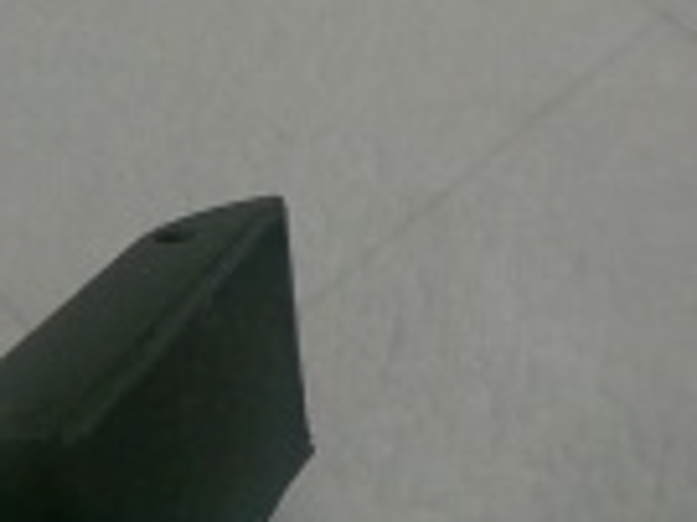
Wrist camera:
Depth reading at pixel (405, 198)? 15.4 cm
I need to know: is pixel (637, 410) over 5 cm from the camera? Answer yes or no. yes
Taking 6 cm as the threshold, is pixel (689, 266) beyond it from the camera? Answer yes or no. yes
